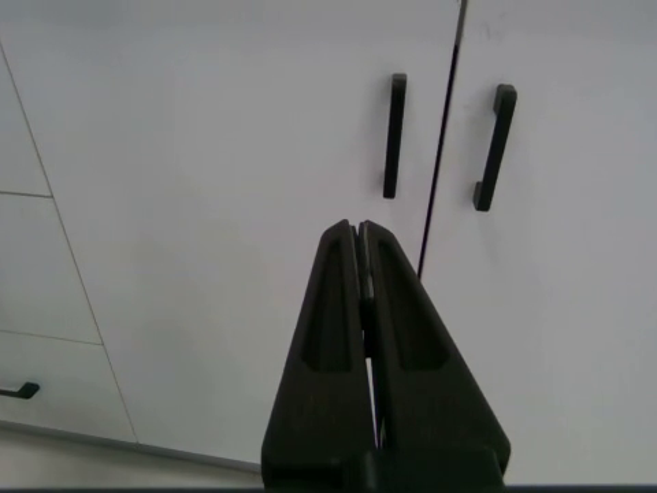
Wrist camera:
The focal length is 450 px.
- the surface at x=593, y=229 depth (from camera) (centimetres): 44.3
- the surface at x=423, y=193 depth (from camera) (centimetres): 44.0
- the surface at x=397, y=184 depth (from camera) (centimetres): 43.6
